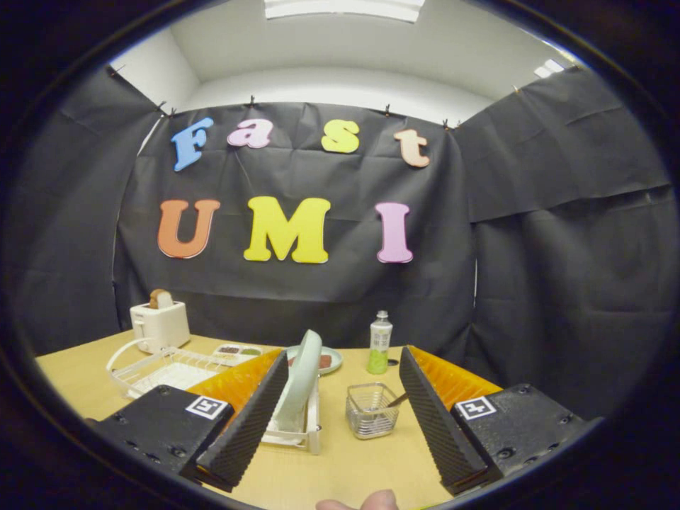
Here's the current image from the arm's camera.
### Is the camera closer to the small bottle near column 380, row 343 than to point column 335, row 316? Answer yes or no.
yes

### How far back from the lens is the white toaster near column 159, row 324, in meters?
0.466 m

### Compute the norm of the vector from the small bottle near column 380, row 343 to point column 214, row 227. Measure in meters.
0.838 m

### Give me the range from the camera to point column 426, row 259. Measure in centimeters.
99.7 cm

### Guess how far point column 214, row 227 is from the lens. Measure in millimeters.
885 mm

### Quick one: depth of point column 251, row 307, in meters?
0.871 m

